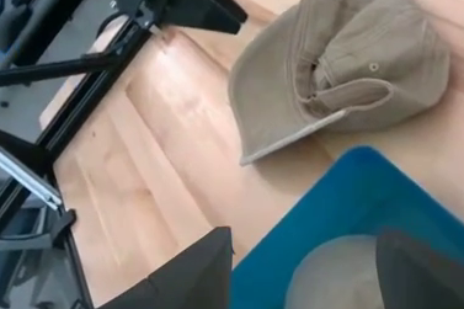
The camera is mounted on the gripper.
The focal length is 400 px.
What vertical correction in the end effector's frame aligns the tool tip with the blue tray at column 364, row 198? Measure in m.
The gripper's vertical error to the blue tray at column 364, row 198, expressed in its own frame, is 0.071 m down.
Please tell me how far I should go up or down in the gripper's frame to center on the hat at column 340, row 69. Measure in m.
I'd say 0.019 m up.
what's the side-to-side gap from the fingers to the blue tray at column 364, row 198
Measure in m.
Roughly 0.064 m to the right for the blue tray at column 364, row 198.
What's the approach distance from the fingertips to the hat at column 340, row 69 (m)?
It's 0.283 m.
